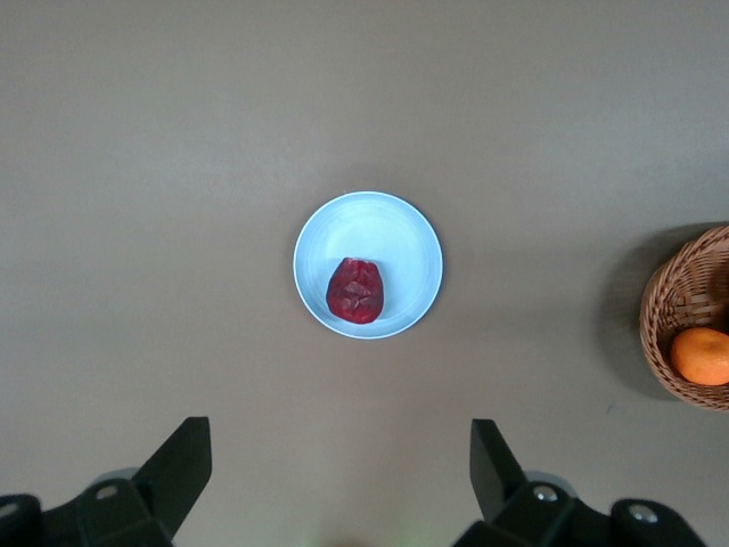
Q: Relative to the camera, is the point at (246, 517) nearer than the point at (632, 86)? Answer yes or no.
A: No
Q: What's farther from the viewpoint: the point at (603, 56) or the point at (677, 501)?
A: point at (677, 501)
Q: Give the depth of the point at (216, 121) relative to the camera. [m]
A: 0.590
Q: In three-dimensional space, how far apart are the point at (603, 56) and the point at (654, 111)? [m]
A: 0.097
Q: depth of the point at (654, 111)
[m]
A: 0.562
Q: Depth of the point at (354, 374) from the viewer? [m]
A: 0.645
